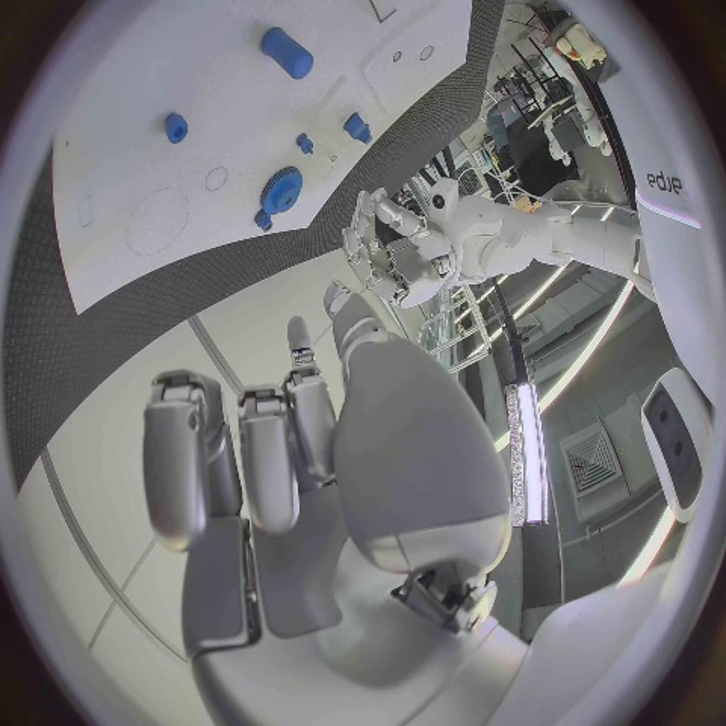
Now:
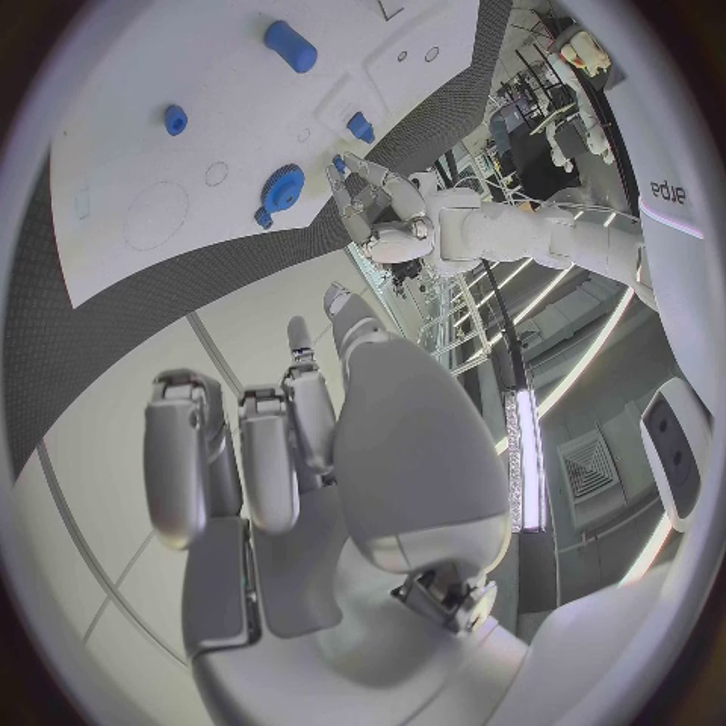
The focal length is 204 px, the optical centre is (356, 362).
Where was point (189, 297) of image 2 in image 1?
[191, 300]
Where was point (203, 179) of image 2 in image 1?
[203, 184]
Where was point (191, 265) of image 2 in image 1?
[192, 269]
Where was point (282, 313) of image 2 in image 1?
[282, 313]
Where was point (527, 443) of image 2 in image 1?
[528, 438]
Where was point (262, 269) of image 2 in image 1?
[262, 271]
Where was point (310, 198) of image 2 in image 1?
[309, 200]
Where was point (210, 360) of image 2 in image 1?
[212, 362]
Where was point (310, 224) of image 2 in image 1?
[310, 224]
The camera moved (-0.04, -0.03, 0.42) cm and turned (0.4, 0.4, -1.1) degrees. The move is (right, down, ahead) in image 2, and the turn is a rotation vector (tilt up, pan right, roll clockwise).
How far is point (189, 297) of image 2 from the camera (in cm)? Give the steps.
Same point in image 1: (191, 300)
Lens distortion: too large to triangulate
Depth by eye ≈ 23.8 cm
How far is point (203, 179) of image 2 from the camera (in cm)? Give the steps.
Same point in image 1: (203, 184)
Lens distortion: too large to triangulate
Depth by eye ≈ 12.0 cm
